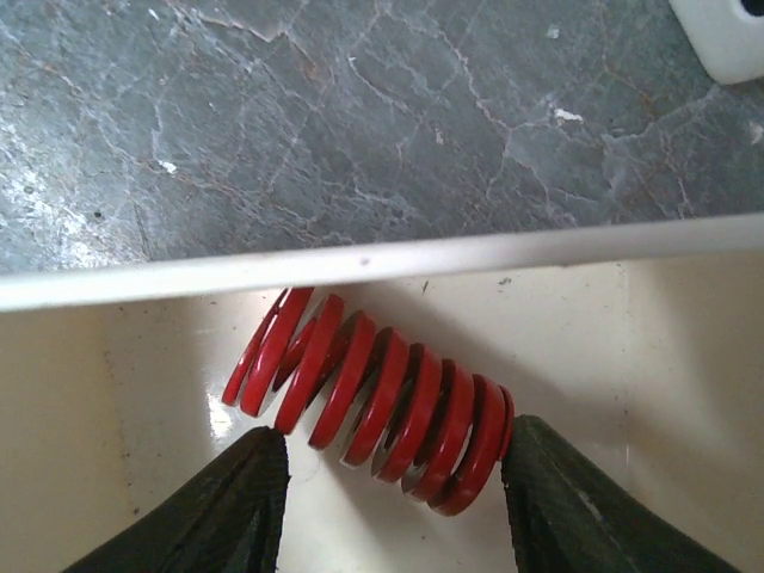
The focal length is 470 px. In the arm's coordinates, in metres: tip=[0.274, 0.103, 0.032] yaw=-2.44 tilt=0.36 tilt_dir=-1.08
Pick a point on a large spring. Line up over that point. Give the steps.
Large spring: at (433, 423)
Spot straight below the gripper: (383, 444)
Gap right in the image ≈ 0.010 m
Gap up in the image ≈ 0.005 m
Image right, in the arm's axes = (cos(yaw), sin(yaw)) = (cos(-2.44), sin(-2.44)) = (-0.764, -0.645)
Image up, in the arm's axes = (-sin(yaw), cos(yaw)) = (0.645, -0.764)
Move = gap right × image right + gap up × image up = 0.010 × (-0.764, -0.645) + 0.005 × (0.645, -0.764) = (-0.004, -0.010) m
Goal = tip + move = (0.274, 0.103) + (-0.004, -0.010) = (0.270, 0.093) m
Length of the move = √((-0.004)² + (-0.010)²) = 0.011 m
Already lined up (within 0.02 m)? 0.011 < 0.02, so yes
